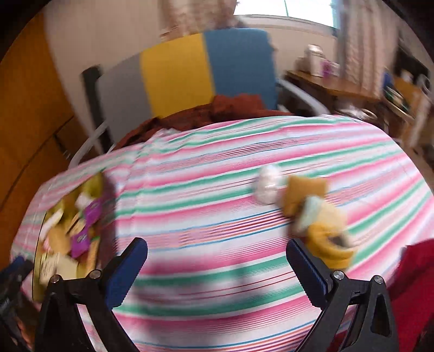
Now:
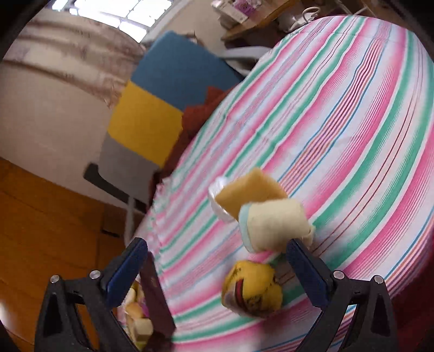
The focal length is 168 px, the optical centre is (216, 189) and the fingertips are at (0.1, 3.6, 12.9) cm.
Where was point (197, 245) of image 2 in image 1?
[207, 206]
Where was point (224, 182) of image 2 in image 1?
[279, 170]
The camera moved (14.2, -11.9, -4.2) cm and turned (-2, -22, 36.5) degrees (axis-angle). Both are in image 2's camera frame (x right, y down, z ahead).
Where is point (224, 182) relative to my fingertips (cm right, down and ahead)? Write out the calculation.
Same point in image 1: (279, 170)
Lens distortion: small
With the camera's turn undone = (279, 170) rotated by (2, 22, -36.5) degrees = (331, 94)
Disparity in x = 331 - 224 = 107 px
Pixels from centre = 331 - 216 = 115 px
Depth = (focal length × move right - pixels from centre × move ahead) / disparity = (168 × 14.2 - 115 × (-4.2)) / 107 = (2385.6 - (-483)) / 107 = 2868.6 / 107 = 26.8 cm
Right of the camera = (x - centre x) × depth / focal length = (224 - 216) × 26.8 / 168 = 1.3 cm
Down from the camera = (y - centre y) × depth / focal length = (182 - 189) × 26.8 / 168 = -1.1 cm
From the fingertips = (right, down, depth) - fingertips = (1.3, -1.1, 26.8) - (0.1, 3.6, 12.9) = (1.2, -4.7, 13.9) cm
Would closing now pinch that exact spot? no
